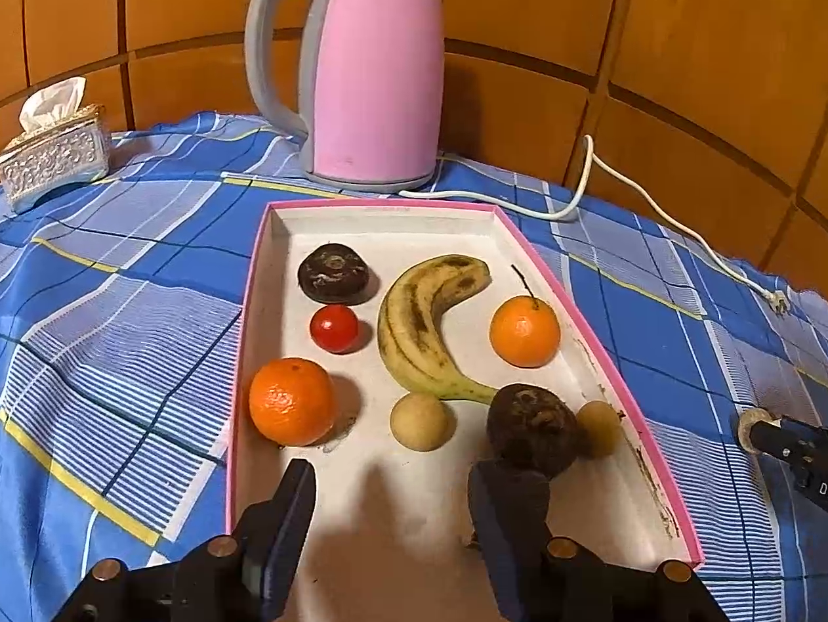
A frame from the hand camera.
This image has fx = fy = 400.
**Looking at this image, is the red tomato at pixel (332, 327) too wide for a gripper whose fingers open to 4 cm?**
No.

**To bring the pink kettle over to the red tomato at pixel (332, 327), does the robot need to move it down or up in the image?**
Down.

